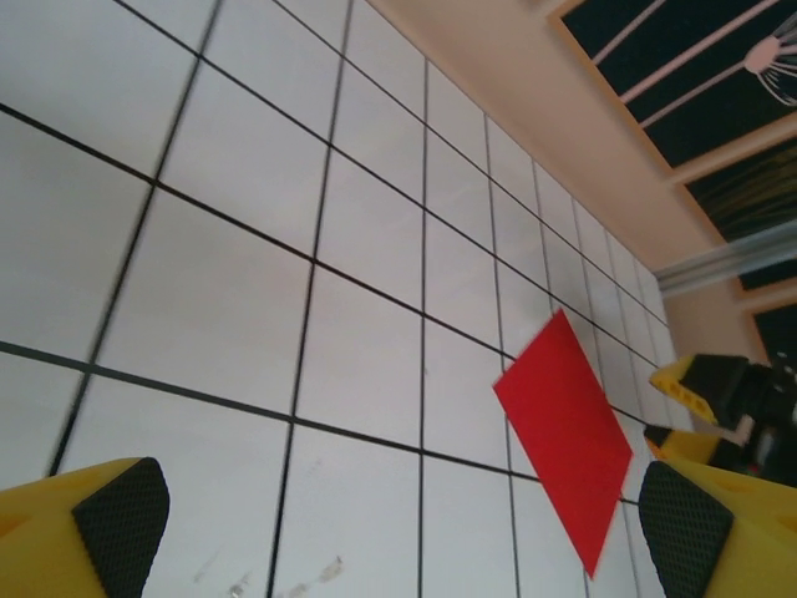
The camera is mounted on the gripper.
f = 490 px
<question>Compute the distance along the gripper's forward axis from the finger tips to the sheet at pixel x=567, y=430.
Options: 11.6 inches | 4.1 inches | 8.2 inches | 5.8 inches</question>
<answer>11.6 inches</answer>
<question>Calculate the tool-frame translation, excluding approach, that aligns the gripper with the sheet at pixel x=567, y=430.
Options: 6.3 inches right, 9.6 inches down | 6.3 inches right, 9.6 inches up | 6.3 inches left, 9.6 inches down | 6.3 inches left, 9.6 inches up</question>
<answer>6.3 inches right, 9.6 inches down</answer>
